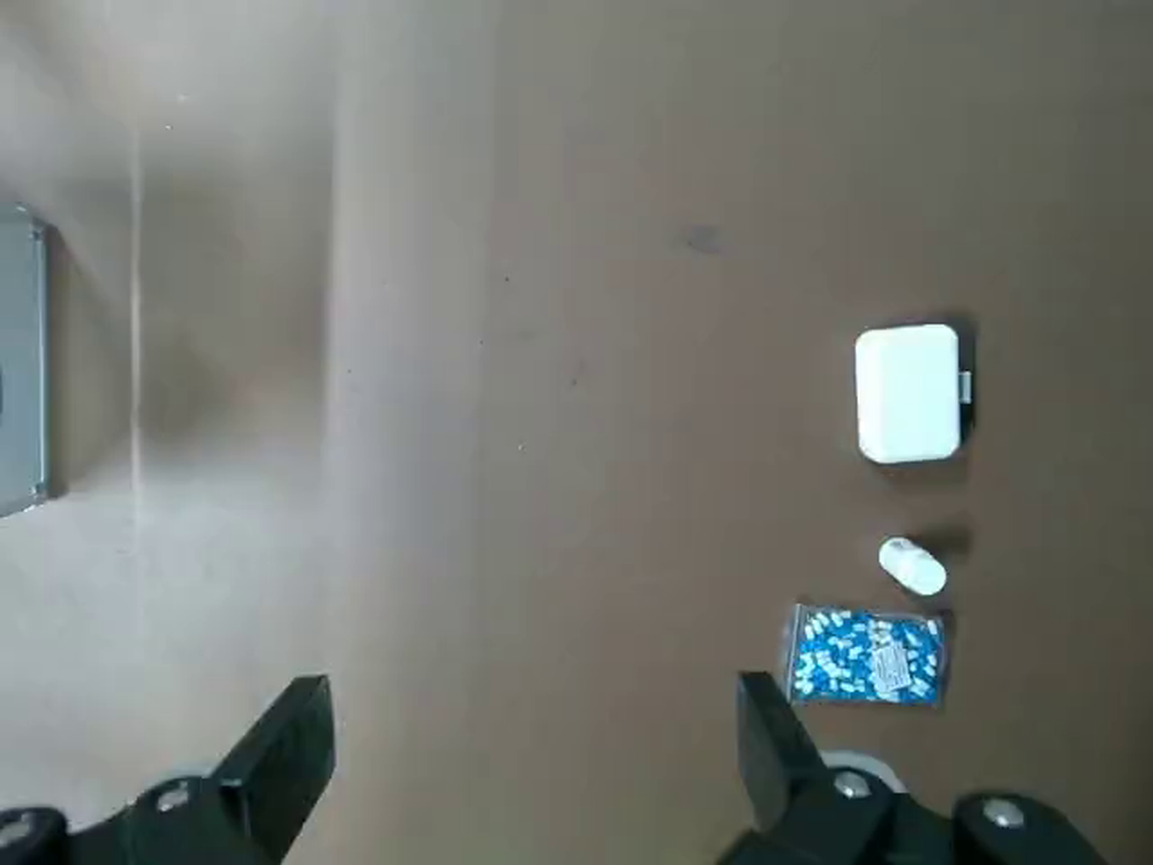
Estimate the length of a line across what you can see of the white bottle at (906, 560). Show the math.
Actual span: about 6.0 cm
Endpoints: (885, 541), (939, 591)
Span in the image = sqrt((939 - 885)^2 + (591 - 541)^2) = 74 px
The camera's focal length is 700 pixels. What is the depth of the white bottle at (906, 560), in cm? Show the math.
Depth = focal length * actual span / span in the image = 700 * 6.0 / 74 = 56.8 cm
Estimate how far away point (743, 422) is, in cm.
58.9
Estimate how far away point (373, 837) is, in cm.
64.7
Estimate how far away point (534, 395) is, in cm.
58.8
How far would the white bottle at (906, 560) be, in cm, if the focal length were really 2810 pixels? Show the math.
Depth = focal length * actual span / span in the image = 2810 * 6.0 / 74 = 227.8 cm
